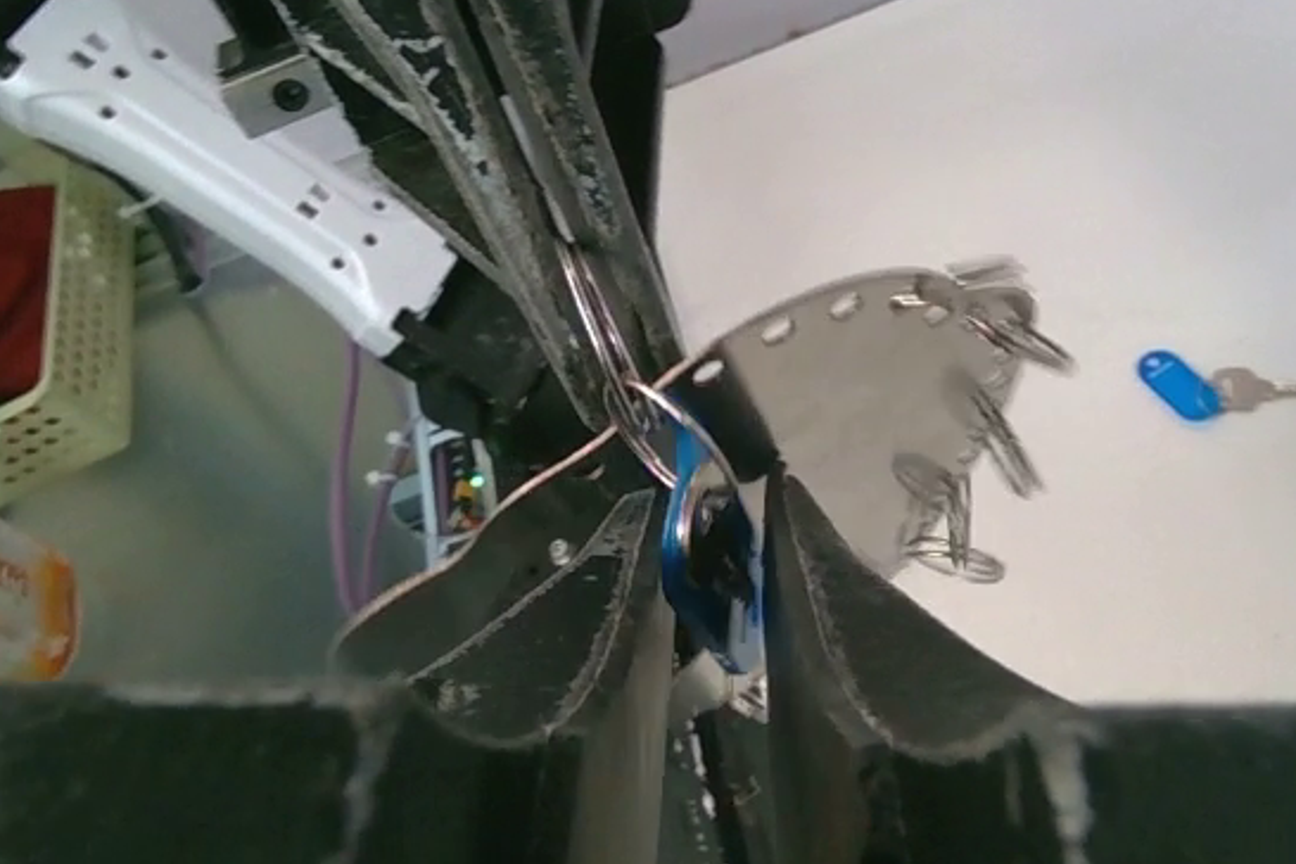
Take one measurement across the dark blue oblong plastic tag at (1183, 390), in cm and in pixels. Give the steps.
Physical size ≈ 4.5 cm
Endpoints: (1146, 353), (1210, 417)
Size in the image = √((1210 − 1146)² + (417 − 353)²) = 91 px
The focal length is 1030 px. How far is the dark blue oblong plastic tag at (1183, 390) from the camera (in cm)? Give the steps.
Distance = focal length × physical size ÷ size in the image = 1030 × 4.5 ÷ 91 = 50.9 cm
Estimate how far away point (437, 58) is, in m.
0.113
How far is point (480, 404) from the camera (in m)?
0.498
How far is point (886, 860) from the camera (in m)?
0.051
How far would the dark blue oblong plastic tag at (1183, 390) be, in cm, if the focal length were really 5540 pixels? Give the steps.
Distance = focal length × physical size ÷ size in the image = 5540 × 4.5 ÷ 91 = 274.0 cm
